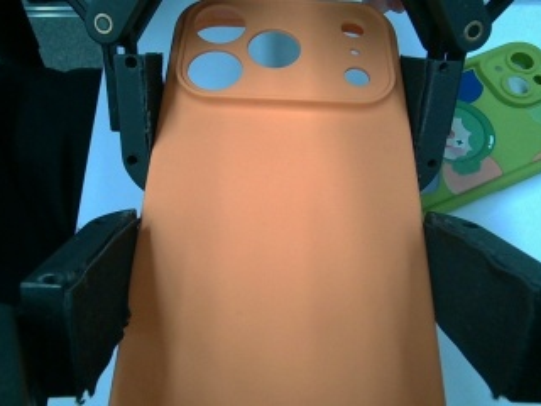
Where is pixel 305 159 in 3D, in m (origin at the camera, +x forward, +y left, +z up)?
(0.094, -0.009, 0.011)

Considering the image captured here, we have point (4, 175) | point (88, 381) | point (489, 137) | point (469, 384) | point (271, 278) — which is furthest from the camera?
point (4, 175)

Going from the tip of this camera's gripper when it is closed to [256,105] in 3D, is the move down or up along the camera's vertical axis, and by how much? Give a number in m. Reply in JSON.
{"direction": "up", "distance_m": 0.032}

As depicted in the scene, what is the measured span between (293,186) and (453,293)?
4.1 centimetres

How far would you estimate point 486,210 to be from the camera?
20.5 centimetres

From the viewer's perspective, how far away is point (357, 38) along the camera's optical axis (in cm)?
10.5

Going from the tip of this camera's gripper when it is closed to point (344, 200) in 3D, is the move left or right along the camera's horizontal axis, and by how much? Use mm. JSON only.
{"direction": "right", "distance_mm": 18}

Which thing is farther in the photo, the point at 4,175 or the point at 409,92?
the point at 4,175

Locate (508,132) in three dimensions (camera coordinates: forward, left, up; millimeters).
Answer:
(215, -132, 39)

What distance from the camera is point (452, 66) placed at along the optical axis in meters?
0.10

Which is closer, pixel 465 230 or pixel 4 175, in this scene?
pixel 465 230

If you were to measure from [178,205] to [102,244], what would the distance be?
24mm

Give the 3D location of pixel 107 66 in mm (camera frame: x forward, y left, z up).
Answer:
(103, 48, 40)

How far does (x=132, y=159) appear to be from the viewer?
0.365ft

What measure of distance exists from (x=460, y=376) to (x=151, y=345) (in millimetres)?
155

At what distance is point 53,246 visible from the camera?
0.26m

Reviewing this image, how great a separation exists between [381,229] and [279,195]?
2.6 centimetres

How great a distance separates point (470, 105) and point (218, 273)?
200mm

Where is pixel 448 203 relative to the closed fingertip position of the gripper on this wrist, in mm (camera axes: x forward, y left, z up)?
(83, -91, 6)

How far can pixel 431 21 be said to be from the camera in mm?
112

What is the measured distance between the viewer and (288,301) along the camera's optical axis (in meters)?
0.08

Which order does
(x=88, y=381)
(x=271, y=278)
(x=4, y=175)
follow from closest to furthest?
(x=88, y=381), (x=271, y=278), (x=4, y=175)

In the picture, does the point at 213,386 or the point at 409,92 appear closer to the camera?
the point at 213,386

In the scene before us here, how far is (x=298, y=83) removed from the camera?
0.10 metres

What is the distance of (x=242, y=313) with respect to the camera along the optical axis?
3.17 inches

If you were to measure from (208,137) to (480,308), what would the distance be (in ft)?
0.23

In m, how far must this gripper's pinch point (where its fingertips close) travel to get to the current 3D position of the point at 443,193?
0.12
